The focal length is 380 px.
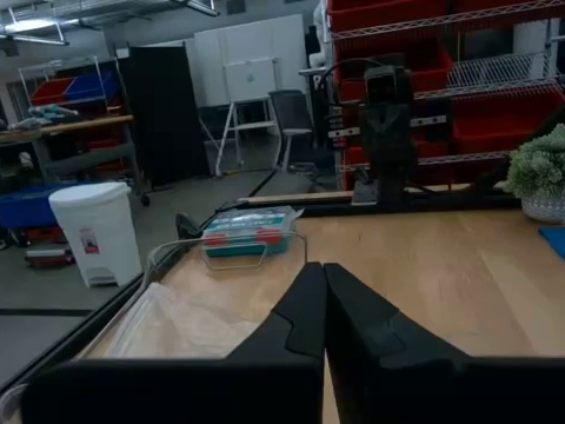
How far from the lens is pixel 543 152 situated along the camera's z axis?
0.561m

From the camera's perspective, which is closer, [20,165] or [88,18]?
[20,165]

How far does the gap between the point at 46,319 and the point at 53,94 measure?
392.2 cm

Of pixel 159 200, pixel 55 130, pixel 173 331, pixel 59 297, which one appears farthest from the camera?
pixel 159 200

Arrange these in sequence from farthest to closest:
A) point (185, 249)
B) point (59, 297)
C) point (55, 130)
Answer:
point (55, 130) > point (59, 297) > point (185, 249)

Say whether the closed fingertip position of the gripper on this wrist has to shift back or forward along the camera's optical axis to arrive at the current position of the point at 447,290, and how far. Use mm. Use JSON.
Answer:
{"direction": "forward", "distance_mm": 352}

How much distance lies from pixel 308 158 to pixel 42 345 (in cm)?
238.8

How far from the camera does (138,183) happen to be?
449.4 cm

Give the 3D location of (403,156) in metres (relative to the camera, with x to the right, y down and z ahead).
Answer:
(0.224, -0.104, 0.704)

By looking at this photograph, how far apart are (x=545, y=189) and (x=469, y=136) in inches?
60.77

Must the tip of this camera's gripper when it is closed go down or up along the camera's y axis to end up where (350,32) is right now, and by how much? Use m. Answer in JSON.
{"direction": "up", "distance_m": 0.927}

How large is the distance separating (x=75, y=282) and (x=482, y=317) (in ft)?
9.073

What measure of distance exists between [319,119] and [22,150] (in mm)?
2645

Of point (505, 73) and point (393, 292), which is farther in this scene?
point (505, 73)

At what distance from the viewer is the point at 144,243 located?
3078 mm

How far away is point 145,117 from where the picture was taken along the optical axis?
4.886 meters

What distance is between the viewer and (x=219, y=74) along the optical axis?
214.50 inches

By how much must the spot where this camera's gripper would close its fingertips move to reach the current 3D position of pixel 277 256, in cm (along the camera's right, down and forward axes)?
(-2.0, 5.3, 51.9)

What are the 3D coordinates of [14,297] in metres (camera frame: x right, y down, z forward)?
(-1.766, 0.564, 2.507)

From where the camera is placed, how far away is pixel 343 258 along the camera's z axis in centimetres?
58.3

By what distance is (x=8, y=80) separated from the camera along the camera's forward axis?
557.4 centimetres

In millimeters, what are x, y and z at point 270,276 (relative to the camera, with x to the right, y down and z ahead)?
(-18, 95, 562)

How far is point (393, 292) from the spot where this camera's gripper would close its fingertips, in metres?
0.393

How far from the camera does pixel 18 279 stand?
9.119 ft

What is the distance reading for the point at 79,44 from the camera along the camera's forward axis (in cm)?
570.8

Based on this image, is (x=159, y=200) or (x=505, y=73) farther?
(x=159, y=200)

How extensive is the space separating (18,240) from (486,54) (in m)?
3.848
